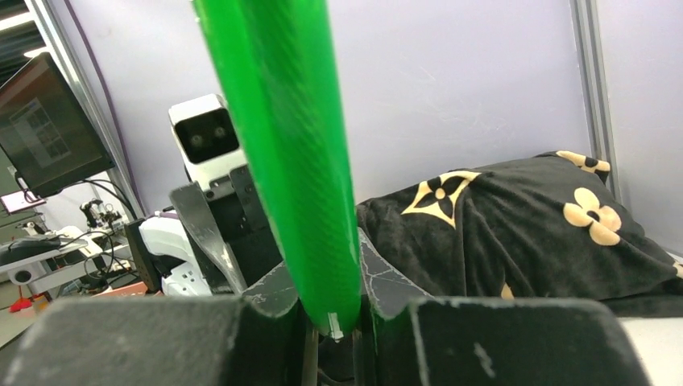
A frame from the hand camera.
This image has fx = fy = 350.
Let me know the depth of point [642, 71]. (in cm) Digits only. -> 63.5
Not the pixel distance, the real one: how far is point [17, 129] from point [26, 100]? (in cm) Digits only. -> 9.4
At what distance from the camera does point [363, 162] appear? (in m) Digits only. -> 0.778
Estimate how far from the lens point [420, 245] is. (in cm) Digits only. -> 58.3
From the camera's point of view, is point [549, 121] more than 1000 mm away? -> No.
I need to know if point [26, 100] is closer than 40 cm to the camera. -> No.
